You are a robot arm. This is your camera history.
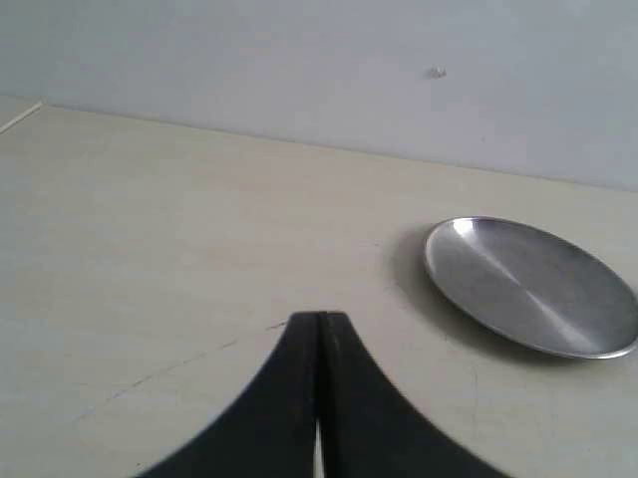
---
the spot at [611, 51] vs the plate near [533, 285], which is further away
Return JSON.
{"result": "spot at [611, 51]"}

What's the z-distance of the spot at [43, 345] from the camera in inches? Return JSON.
{"result_in": 13.7}

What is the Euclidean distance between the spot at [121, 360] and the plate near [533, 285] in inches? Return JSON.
{"result_in": 14.9}

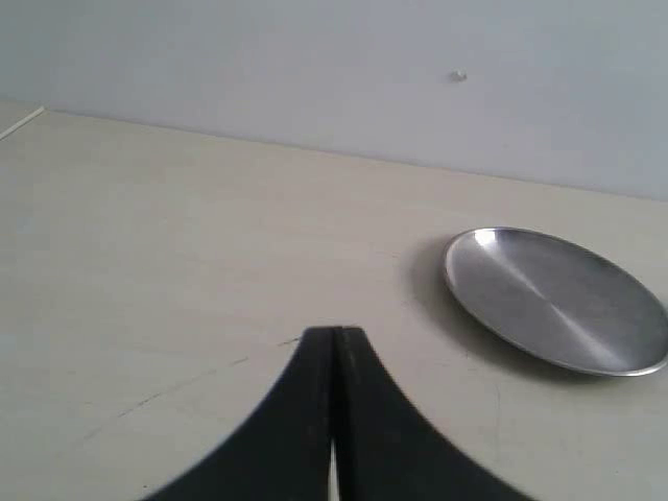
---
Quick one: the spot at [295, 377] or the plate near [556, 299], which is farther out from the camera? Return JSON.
{"result": "plate near [556, 299]"}

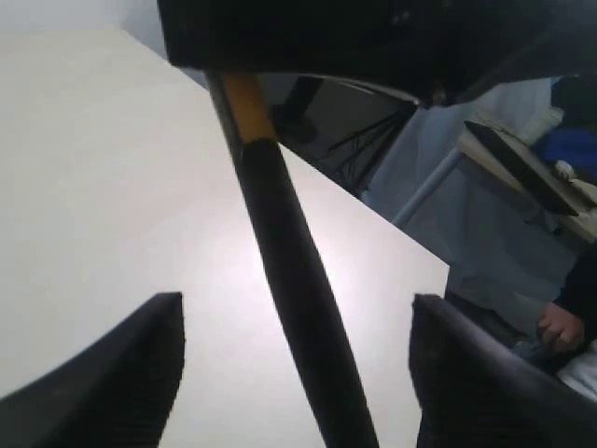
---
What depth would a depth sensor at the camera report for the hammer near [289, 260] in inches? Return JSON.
{"result_in": 3.7}

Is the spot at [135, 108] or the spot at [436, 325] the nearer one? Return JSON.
{"result": "spot at [436, 325]"}

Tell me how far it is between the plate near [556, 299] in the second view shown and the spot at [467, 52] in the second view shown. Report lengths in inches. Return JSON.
{"result_in": 13.3}

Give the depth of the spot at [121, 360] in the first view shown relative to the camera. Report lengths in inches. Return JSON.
{"result_in": 13.5}

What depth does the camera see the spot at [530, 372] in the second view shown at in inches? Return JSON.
{"result_in": 15.6}

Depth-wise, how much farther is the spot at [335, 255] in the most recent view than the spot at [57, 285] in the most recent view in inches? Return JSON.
{"result_in": 8.6}

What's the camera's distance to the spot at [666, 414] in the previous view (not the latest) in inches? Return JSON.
{"result_in": 14.9}

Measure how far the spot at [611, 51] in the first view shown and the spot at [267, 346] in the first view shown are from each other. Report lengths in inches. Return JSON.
{"result_in": 23.0}

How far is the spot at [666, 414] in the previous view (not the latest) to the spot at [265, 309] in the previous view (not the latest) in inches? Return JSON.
{"result_in": 12.2}

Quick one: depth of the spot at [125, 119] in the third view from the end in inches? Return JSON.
{"result_in": 28.3}

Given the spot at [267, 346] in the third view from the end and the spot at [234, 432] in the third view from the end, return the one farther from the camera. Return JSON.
{"result": "spot at [267, 346] in the third view from the end"}

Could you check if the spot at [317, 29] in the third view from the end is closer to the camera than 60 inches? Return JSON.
{"result": true}

